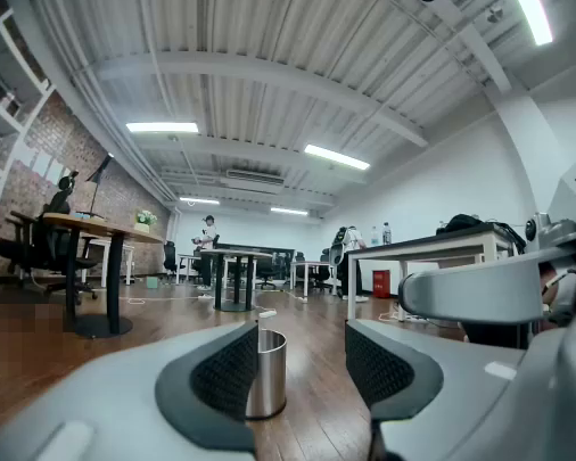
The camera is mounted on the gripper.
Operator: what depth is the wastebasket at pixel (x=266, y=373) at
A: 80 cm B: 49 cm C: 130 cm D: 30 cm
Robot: B
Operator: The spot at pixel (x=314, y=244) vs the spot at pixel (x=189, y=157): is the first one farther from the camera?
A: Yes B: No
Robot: A
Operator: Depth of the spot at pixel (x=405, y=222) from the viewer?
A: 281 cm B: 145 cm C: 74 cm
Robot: A
